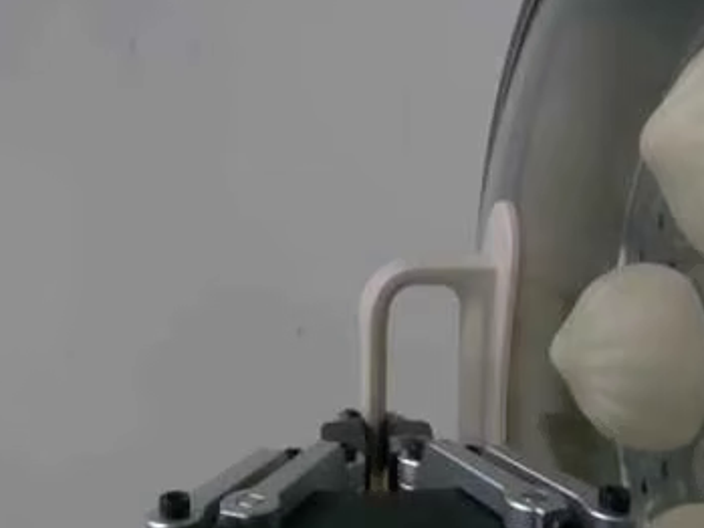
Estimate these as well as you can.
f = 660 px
What is the Euclidean distance between the point at (237, 67) and the point at (164, 51) in centimetres? A rough figure will do. Digits only. 6
Find the real distance, not the image one, between the point at (202, 148) and the point at (640, 305). Use centimetres. A rough figure will do. Digits only. 37
Camera distance of the point at (237, 67) in centimetres? A rough figure will do. Digits only. 52
